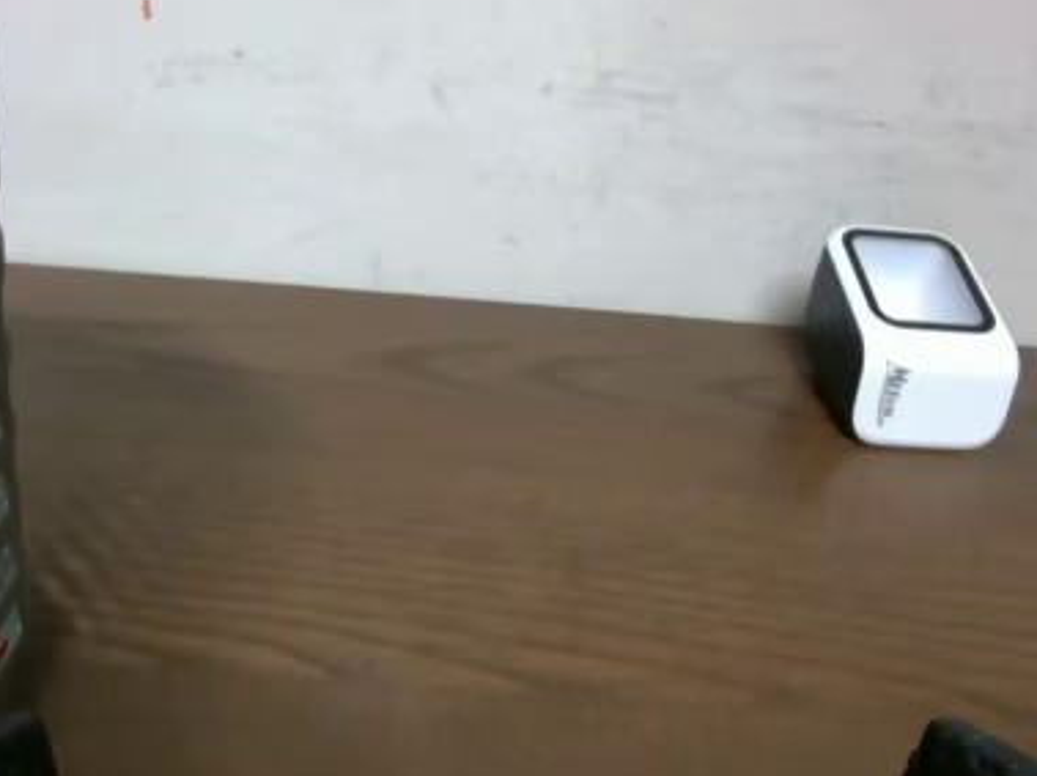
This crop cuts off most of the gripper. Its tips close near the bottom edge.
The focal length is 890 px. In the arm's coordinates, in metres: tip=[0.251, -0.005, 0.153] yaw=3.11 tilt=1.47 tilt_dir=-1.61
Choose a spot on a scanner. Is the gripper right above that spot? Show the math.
Scanner: pixel (917, 338)
Spot straight below the gripper: below the image
Gap right in the image ~ 0.233 m
Gap up in the image ~ 0.354 m
Image right, in the arm's axes = (cos(yaw), sin(yaw)) = (cos(3.11), sin(3.11)) = (-1.000, 0.032)
Image up, in the arm's axes = (-sin(yaw), cos(yaw)) = (-0.032, -1.000)
Move = gap right * image right + gap up * image up = 0.233 * (-1.000, 0.032) + 0.354 * (-0.032, -1.000) = (-0.244, -0.347) m
New position = tip + move = (0.251, -0.005) + (-0.244, -0.347) = (0.007, -0.352) m
Length of the move = sqrt((-0.244)**2 + (-0.347)**2) = 0.424 m
Lined up (within 0.02 m)? 0.424 >= 0.02, so no
